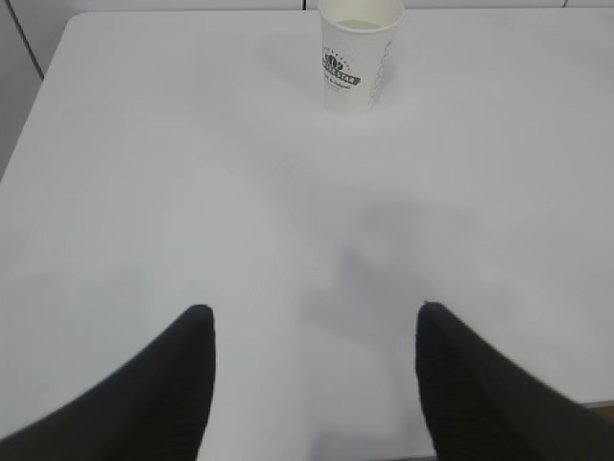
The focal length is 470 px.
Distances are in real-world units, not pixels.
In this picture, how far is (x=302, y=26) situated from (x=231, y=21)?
8.6 cm

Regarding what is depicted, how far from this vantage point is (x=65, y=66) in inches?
19.48

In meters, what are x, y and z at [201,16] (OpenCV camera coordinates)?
(-0.132, -0.244, 0.578)

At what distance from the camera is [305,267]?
350mm

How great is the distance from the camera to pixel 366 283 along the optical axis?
0.34 meters

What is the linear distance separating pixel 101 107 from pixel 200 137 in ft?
0.35

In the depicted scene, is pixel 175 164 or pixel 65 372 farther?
pixel 175 164

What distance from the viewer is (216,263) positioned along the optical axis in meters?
0.35

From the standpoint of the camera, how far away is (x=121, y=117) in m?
0.45

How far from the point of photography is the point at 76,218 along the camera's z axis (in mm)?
368

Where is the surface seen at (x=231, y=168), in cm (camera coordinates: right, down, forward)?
(-6.9, -4.3, 41.3)

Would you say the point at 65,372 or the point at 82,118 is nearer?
the point at 65,372

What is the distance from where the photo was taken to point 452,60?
547mm

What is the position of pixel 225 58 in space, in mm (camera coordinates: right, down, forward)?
(-93, -176, 523)

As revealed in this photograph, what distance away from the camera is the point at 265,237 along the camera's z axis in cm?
36.6

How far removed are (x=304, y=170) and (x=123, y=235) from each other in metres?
0.16

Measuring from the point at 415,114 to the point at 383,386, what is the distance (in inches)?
11.14

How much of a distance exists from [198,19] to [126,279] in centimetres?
36.9

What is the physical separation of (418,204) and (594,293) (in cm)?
14.3

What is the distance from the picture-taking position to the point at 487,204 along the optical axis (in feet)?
1.31

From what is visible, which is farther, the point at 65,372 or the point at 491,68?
the point at 491,68
